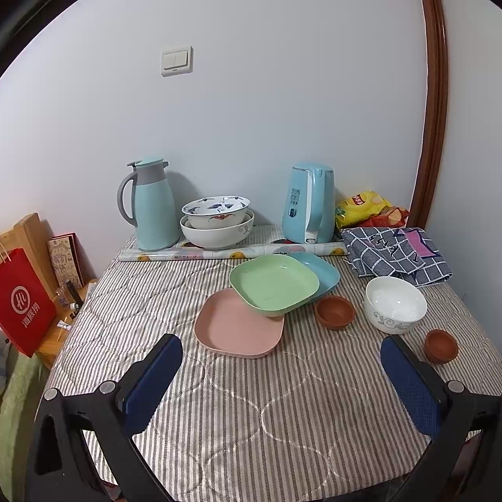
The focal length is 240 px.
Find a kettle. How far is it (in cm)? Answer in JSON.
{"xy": [308, 220], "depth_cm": 56.2}
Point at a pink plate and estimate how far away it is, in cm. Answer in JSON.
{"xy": [227, 326], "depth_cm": 38.6}
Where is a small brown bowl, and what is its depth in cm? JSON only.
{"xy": [334, 312], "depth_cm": 41.9}
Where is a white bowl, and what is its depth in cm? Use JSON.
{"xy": [394, 306], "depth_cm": 41.6}
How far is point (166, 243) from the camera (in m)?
0.582
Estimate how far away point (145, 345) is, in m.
0.342
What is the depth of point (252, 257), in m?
0.560
